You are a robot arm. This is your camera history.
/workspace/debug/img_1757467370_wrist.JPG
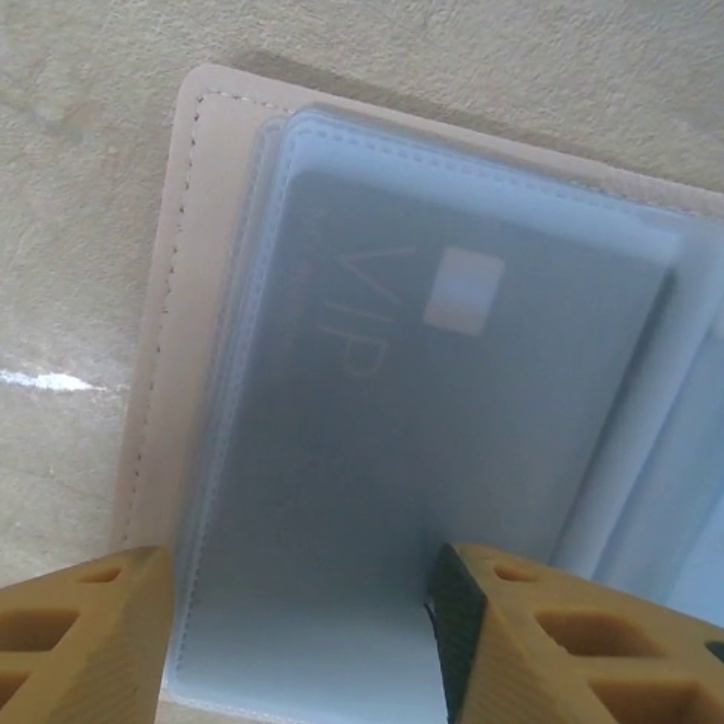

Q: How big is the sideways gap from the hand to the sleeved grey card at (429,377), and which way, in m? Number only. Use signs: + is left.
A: -0.018
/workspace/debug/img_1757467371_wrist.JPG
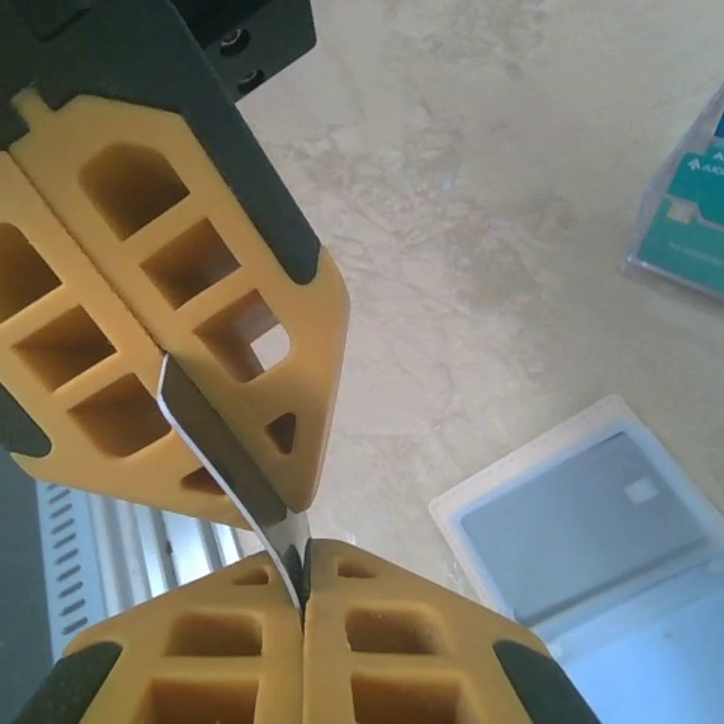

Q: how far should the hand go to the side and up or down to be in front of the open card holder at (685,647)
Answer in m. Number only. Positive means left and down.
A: -0.146, 0.130
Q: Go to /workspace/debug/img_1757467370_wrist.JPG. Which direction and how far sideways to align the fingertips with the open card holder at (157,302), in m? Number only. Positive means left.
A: 0.024
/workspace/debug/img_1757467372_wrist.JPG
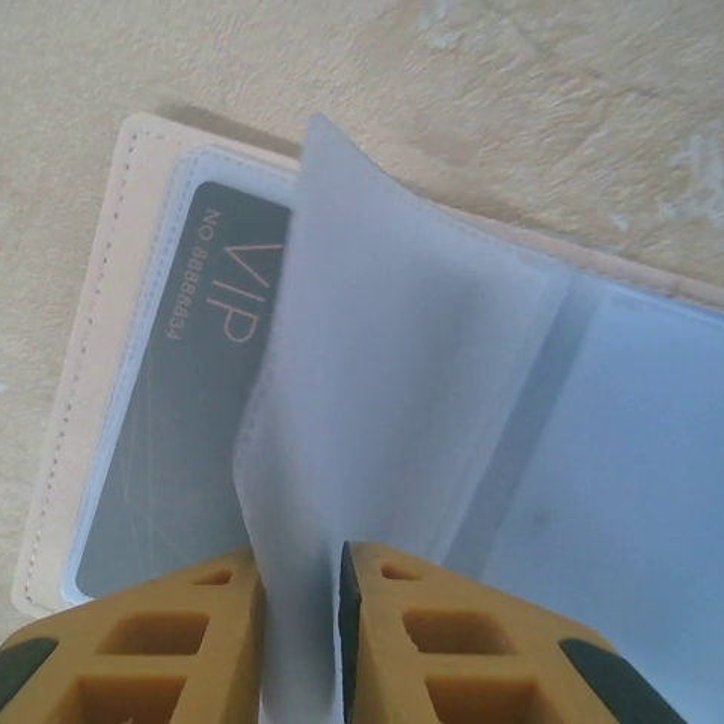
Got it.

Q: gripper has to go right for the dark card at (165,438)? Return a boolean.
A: False
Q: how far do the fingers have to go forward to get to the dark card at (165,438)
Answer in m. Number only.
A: 0.028
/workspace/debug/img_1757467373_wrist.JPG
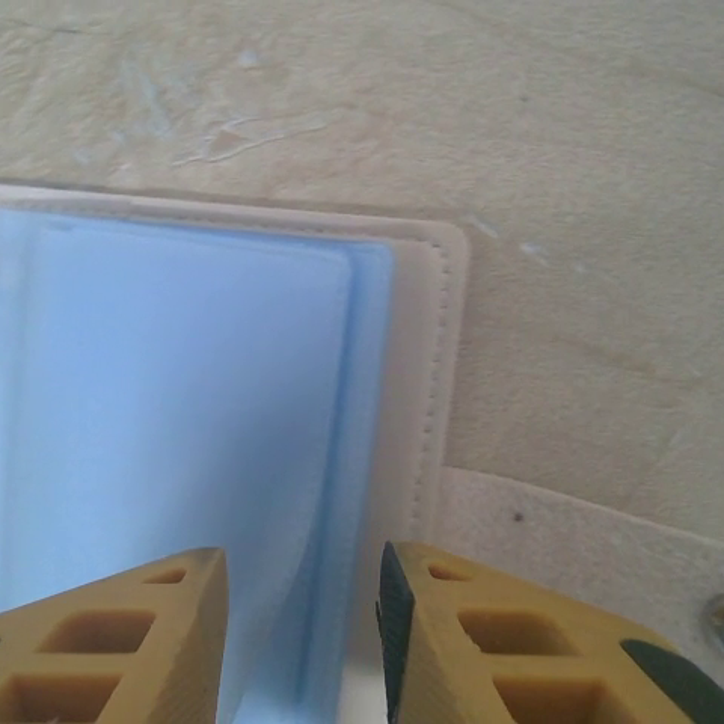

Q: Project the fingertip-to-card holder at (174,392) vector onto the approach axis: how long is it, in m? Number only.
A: 0.021
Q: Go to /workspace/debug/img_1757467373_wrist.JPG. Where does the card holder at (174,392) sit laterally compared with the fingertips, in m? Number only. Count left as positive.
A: 0.024
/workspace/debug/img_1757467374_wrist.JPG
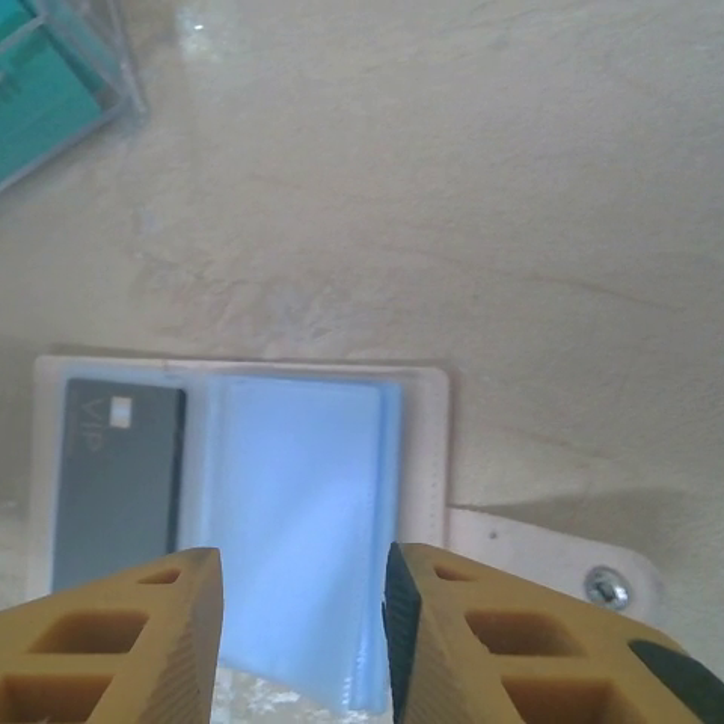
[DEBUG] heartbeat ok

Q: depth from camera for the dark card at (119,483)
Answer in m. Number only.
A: 0.218
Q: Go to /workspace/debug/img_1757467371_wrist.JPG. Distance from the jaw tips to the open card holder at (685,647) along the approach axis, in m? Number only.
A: 0.086
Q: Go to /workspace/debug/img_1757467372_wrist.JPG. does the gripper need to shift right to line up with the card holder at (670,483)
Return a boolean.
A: True
